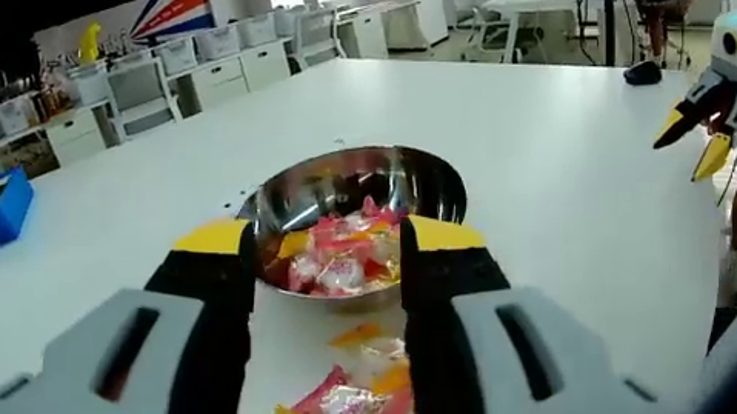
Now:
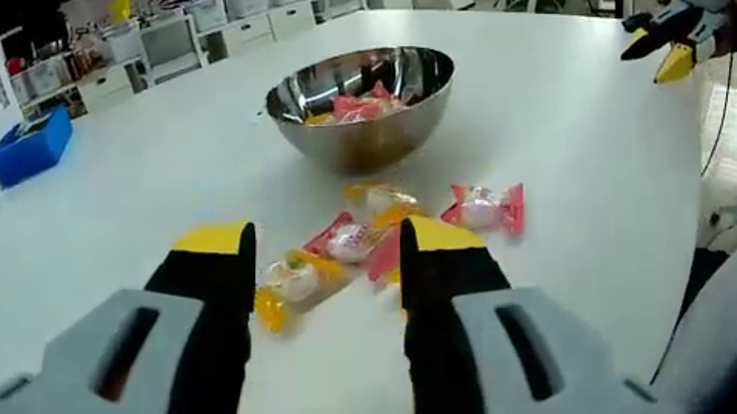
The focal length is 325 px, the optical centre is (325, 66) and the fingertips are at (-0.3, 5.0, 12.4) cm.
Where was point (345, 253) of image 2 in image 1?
out of view
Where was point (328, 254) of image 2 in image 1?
out of view
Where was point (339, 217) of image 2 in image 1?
[330, 374]
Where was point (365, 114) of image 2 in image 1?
[357, 256]
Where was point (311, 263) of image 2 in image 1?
out of view
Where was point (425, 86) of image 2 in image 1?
[425, 203]
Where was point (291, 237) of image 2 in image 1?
[277, 392]
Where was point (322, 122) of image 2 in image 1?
[302, 247]
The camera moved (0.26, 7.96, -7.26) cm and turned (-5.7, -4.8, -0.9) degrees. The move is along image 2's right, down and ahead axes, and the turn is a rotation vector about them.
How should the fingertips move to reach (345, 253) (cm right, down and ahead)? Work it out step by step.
Same point in image 1: out of view, so can't triangulate
Depth by eye: about 20.3 cm
Right of the camera: about 1.4 cm
Down from the camera: about 13.2 cm
From the fingertips = (right, down, depth) - fingertips = (1.4, 13.2, 20.3) - (-0.3, 5.0, 12.4) = (1.7, 8.2, 7.9) cm
Between the fingers? no
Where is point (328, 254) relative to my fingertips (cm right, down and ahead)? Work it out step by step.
Same point in image 1: out of view, so can't triangulate
Depth by eye: about 21.3 cm
Right of the camera: about 0.2 cm
Down from the camera: about 14.0 cm
From the fingertips = (right, down, depth) - fingertips = (0.2, 14.0, 21.3) - (-0.3, 5.0, 12.4) = (0.5, 9.0, 8.9) cm
Between the fingers? no
